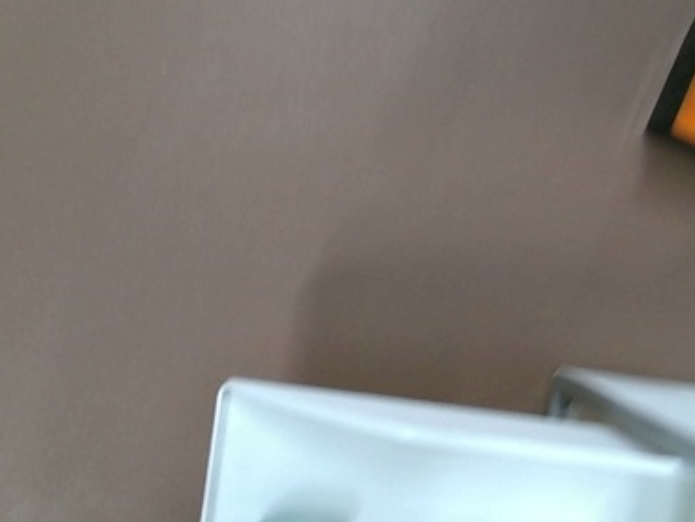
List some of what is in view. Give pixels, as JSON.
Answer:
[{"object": "white drawer", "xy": [509, 513]}]

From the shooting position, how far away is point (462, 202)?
0.390 metres

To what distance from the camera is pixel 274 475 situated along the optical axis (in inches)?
12.41

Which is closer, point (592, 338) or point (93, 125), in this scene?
point (93, 125)

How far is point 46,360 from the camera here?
381 millimetres

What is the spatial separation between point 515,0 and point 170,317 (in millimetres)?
245

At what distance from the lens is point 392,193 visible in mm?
387

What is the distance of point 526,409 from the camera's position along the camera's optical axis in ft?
1.312

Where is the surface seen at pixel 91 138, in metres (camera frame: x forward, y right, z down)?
(0.375, -0.130, -0.062)

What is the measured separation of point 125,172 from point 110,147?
0.014m

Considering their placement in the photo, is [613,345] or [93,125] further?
[613,345]

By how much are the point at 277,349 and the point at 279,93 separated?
134 millimetres

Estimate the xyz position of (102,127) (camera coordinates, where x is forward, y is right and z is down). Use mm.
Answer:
(375, -124, -68)

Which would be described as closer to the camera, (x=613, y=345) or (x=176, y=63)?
(x=176, y=63)

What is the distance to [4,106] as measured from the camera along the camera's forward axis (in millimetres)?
371

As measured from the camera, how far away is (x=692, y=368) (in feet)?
1.327

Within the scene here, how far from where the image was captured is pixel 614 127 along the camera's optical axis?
0.392 m

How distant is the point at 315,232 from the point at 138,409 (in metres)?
0.133
